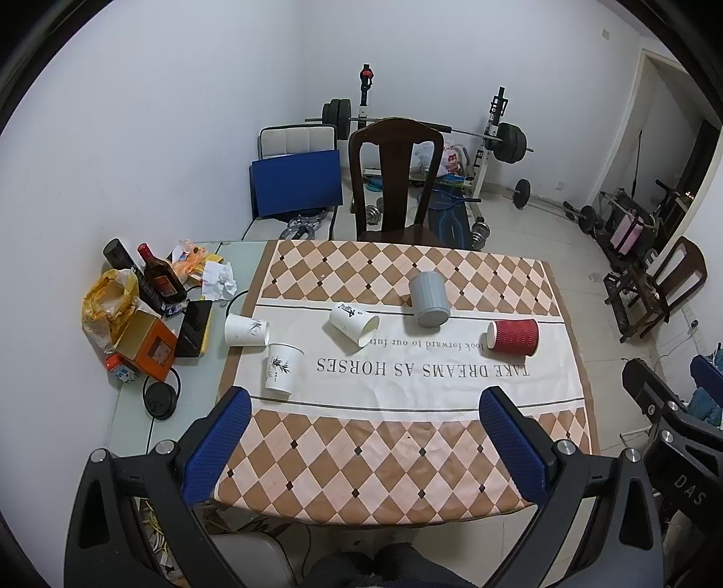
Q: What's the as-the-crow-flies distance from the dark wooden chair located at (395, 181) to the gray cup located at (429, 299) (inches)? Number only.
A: 30.4
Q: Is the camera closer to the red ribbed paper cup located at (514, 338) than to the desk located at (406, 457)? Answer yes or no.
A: No.
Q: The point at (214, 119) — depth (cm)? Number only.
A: 73.0
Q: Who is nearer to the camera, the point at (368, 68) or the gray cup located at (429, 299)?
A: gray cup located at (429, 299)
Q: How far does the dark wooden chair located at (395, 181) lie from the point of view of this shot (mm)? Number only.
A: 1135
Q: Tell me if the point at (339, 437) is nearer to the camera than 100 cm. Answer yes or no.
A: Yes.
